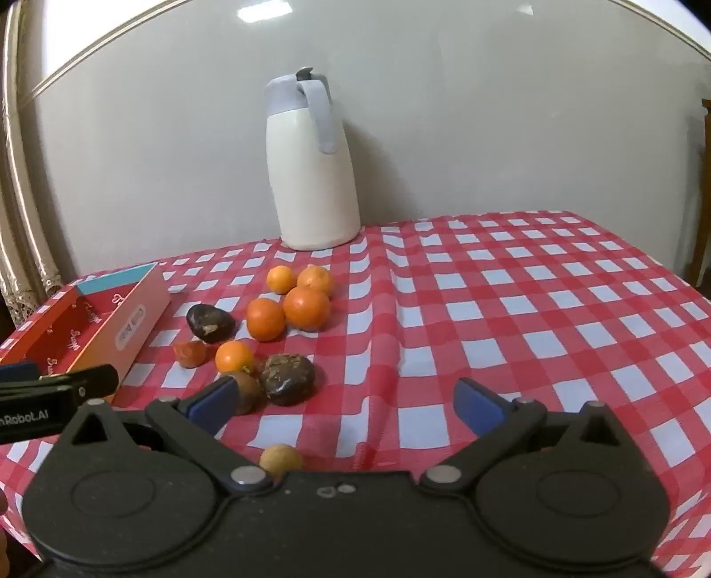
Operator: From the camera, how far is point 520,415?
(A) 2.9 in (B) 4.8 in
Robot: (A)
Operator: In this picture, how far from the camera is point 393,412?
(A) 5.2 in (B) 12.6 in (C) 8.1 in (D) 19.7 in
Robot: (C)
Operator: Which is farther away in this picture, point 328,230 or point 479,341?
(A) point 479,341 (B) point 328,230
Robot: (B)
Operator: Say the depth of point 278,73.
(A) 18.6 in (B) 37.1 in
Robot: (A)
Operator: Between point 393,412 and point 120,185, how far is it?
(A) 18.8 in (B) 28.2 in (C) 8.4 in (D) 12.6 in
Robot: (B)
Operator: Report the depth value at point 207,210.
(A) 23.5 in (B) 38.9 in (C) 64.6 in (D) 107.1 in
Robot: (A)
